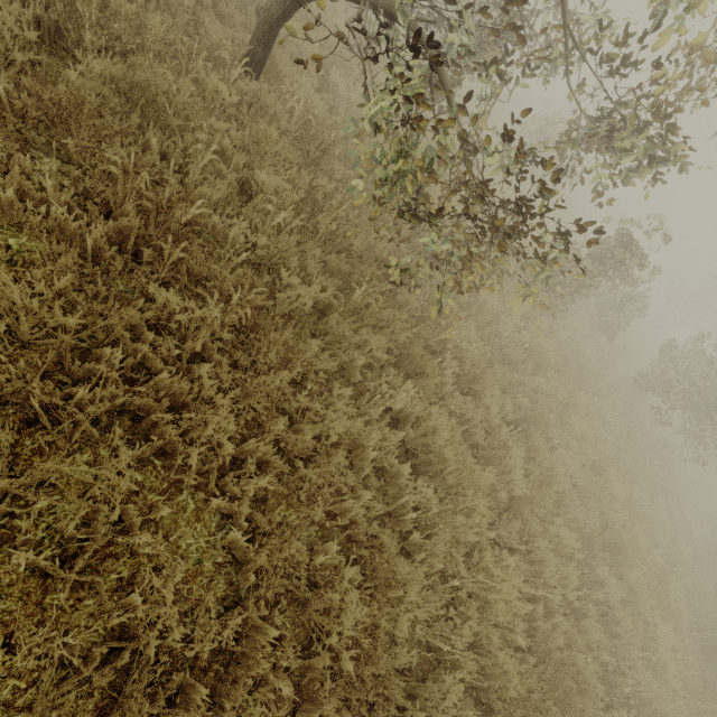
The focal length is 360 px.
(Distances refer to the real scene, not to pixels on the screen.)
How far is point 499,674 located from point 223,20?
9.31 m

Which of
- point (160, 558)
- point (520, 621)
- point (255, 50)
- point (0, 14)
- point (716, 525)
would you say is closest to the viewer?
point (160, 558)

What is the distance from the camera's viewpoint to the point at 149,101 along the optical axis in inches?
137

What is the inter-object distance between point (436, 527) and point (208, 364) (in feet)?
9.62

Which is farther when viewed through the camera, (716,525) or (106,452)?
(716,525)

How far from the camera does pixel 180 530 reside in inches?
101

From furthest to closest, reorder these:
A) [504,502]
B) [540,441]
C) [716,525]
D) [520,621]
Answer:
[716,525], [540,441], [504,502], [520,621]

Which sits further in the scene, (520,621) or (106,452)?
(520,621)

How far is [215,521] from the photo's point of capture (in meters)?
2.78

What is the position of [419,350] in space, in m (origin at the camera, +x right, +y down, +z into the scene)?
(0.82, -0.11, 4.83)

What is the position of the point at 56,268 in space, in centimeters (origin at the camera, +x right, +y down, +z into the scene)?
(-215, -64, 255)

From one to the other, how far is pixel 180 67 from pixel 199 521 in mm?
4865

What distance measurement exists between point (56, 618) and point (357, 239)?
4320mm

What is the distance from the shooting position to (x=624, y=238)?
800cm

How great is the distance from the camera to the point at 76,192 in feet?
10.2

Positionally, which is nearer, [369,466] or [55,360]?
[55,360]

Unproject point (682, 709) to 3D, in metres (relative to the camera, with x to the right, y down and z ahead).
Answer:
(5.25, 5.68, 5.80)

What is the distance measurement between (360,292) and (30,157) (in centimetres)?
318

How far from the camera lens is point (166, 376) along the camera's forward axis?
8.76ft

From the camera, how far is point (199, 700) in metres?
2.09

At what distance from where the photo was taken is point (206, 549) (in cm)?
267

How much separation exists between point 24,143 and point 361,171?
301 centimetres

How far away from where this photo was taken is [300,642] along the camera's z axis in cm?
283
